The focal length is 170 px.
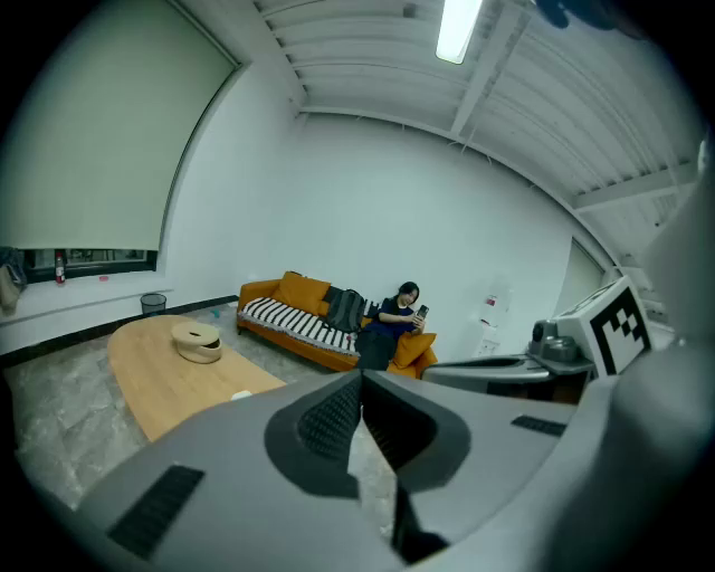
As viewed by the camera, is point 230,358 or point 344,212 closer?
point 230,358

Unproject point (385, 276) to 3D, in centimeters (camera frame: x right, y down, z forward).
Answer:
(29.4, -11.6, 171.2)

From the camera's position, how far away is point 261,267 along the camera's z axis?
1.888 m

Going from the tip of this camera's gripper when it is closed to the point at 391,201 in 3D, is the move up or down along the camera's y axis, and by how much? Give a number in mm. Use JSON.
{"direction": "up", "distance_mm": 953}

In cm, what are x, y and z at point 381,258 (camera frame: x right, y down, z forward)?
(24.6, -30.0, 169.7)

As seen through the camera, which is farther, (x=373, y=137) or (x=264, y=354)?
(x=373, y=137)

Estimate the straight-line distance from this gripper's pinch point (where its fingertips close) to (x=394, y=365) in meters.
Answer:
1.317

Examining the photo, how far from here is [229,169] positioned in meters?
1.210

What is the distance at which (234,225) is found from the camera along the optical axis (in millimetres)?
1545

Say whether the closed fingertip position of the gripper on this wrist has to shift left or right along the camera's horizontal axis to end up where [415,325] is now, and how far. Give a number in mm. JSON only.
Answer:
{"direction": "right", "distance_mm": 486}

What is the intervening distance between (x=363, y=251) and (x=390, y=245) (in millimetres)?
284

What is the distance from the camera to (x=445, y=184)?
4.997ft

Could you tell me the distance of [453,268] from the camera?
1611 millimetres

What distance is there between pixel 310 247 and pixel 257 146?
4.371 feet

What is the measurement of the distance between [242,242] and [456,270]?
2437mm

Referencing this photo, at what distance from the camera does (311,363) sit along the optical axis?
140.9 centimetres

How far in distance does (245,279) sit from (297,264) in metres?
0.806

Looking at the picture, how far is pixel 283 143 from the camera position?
167.8 cm

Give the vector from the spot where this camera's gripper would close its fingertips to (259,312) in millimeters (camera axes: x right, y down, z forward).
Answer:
(-812, 149, 1151)

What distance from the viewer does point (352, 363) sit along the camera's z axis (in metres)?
1.161

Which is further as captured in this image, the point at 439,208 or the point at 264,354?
the point at 439,208

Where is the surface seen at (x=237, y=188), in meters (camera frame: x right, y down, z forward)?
(-1.267, -1.053, 1.395)

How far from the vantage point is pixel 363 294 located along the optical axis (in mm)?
1758

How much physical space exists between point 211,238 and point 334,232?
4.217ft

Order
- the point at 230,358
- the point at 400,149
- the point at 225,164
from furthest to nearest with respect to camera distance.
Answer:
1. the point at 400,149
2. the point at 225,164
3. the point at 230,358

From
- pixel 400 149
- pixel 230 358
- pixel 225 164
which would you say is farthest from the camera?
pixel 400 149

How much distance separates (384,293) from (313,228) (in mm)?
1045
